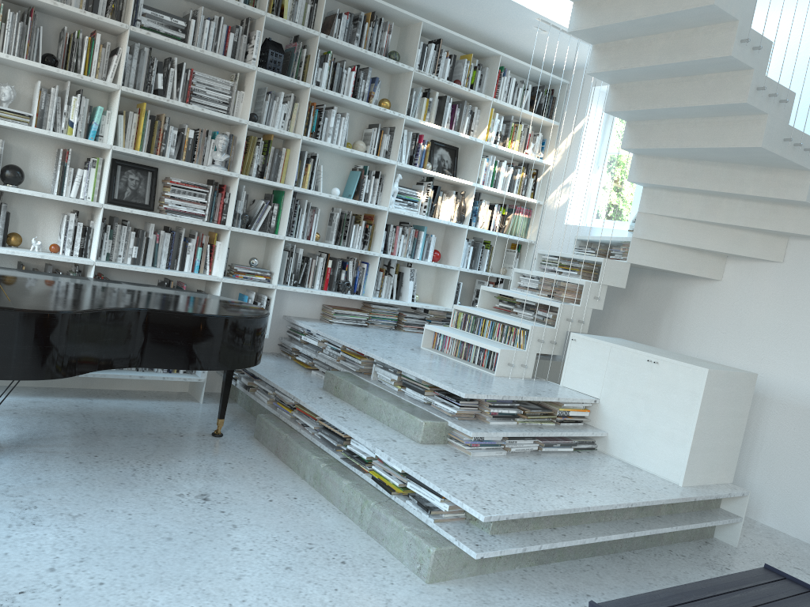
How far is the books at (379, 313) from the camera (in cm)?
596.7
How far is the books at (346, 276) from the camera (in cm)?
569.9
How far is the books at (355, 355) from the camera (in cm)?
480.8
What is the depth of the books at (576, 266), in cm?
531.2
